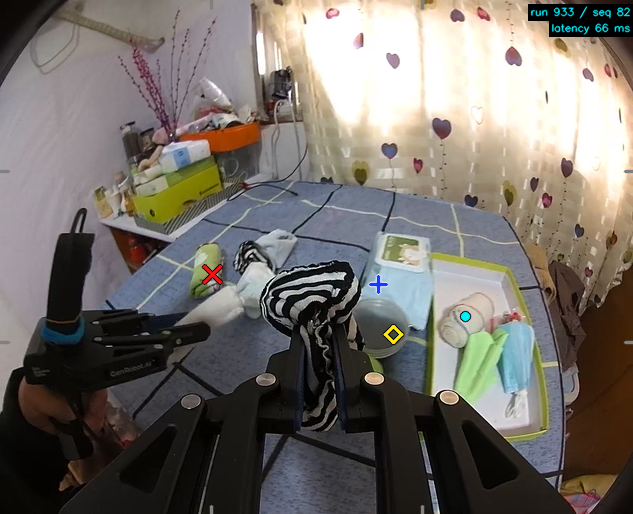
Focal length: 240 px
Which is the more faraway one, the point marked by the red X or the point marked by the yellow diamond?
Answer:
The point marked by the red X.
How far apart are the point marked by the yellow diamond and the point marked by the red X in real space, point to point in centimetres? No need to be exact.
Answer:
~27 centimetres.
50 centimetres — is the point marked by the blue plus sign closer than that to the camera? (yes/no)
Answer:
Yes.
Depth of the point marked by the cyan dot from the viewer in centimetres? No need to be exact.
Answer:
~24 centimetres.
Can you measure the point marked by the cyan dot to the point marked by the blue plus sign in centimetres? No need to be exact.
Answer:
~11 centimetres.
